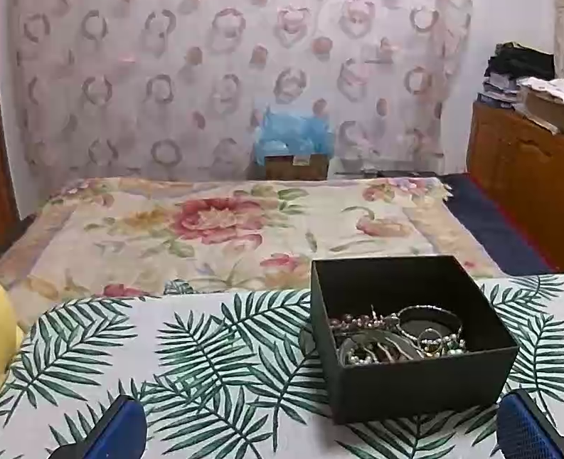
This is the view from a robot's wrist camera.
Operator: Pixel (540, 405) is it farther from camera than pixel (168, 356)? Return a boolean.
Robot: False
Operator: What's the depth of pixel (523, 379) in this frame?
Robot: Around 29.9cm.
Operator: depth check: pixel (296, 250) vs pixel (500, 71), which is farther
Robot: Pixel (500, 71).
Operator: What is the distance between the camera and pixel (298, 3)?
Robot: Around 191.1cm.
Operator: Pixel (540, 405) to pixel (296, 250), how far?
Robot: Around 84.9cm.
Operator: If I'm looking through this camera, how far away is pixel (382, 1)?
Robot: Around 191.6cm.
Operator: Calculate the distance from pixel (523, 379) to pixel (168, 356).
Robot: Around 28.9cm.
